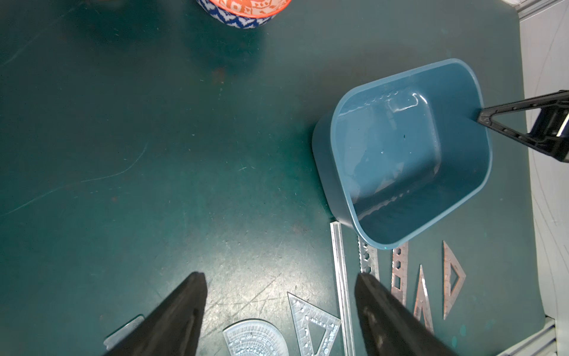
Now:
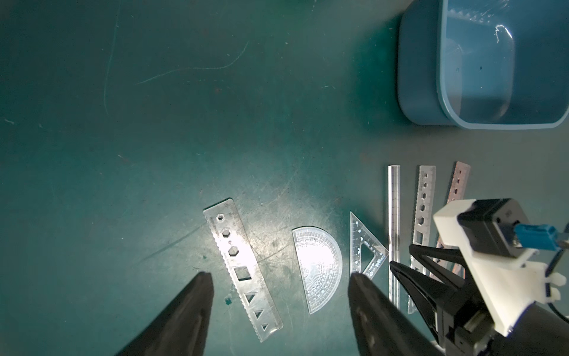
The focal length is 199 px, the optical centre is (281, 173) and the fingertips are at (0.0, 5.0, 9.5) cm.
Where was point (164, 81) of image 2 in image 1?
[44, 203]
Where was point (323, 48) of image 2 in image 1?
[235, 132]
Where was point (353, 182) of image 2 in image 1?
[288, 257]
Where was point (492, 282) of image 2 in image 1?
out of view
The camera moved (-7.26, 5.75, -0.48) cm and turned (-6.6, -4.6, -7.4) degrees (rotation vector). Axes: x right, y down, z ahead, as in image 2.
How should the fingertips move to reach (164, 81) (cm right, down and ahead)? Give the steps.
In image 1: (44, 203)
Lens distortion: small
With the camera's turn undone = (44, 203) rotated by (6.6, 4.6, 7.4) degrees = (79, 151)
Shift in x = 79 - 164 = -85 px
Pixels from centre = 79 - 281 = -202 px
Depth = (focal length × move right - pixels from centre × move ahead) / shift = (199 × (-7.26) - (-202) × (-0.48)) / (-85) = (-1444.74 - 96.96) / (-85) = -1541.7 / (-85) = 18.1 cm
Right of the camera ≈ -10.6 cm
Down from the camera ≈ -7.8 cm
From the fingertips = (right, down, depth) - fingertips = (-10.6, -7.8, 18.1) - (0.0, 5.0, 9.5) = (-10.6, -12.8, 8.6) cm
Between the fingers? no
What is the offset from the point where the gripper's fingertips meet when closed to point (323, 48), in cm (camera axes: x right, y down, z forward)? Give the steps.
In image 1: (235, 132)
Lens distortion: small
With the camera's turn undone = (235, 132) rotated by (6.6, 4.6, 7.4) degrees = (258, 104)
Shift in x = 258 - 323 = -65 px
Pixels from centre = 258 - 281 = -23 px
Depth = (focal length × move right - pixels from centre × move ahead) / shift = (199 × (-7.26) - (-23) × (-0.48)) / (-65) = (-1444.74 - 11.04) / (-65) = -1455.78 / (-65) = 22.4 cm
Right of the camera ≈ 4.6 cm
Down from the camera ≈ -13.1 cm
From the fingertips = (right, down, depth) - fingertips = (4.6, -13.1, 22.4) - (0.0, 5.0, 9.5) = (4.6, -18.1, 12.9) cm
Between the fingers? no
